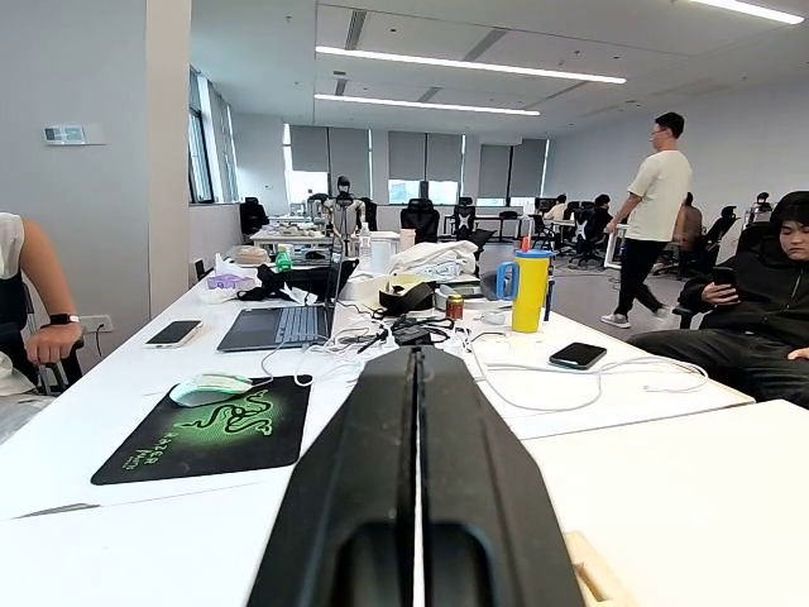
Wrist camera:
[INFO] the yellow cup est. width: 12.5 centimeters
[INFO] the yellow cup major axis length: 20.1 centimeters
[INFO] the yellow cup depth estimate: 93.8 centimeters
